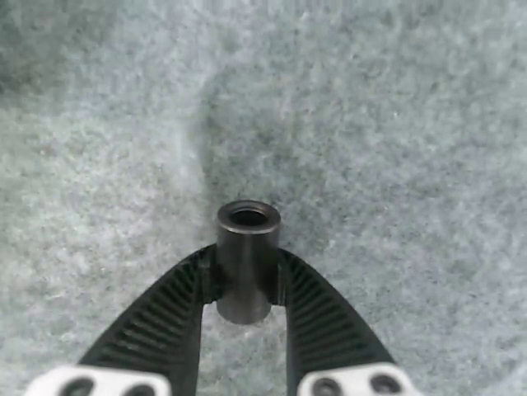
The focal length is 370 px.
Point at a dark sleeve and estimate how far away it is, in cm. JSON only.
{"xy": [248, 247], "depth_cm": 10.6}
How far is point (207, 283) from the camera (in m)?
0.112
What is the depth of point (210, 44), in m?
0.114
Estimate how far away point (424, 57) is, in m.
0.114
